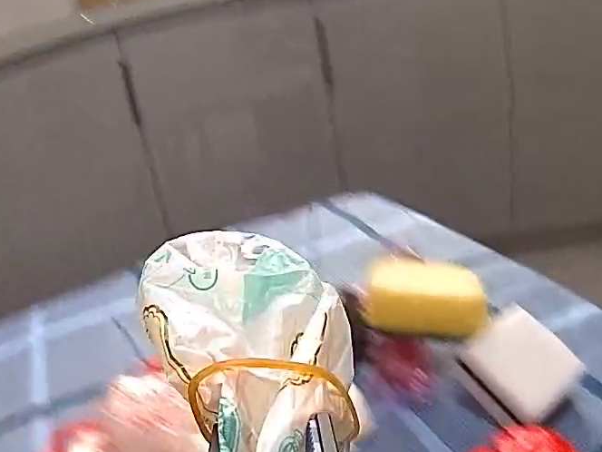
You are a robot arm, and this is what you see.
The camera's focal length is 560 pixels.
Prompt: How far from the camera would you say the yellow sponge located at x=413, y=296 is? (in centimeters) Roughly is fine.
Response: approx. 30 cm

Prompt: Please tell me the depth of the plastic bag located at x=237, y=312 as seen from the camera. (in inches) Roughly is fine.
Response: approx. 6 in

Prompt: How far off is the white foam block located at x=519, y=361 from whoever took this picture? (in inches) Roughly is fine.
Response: approx. 11 in

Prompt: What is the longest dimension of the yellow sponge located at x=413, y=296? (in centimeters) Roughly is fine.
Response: approx. 7 cm

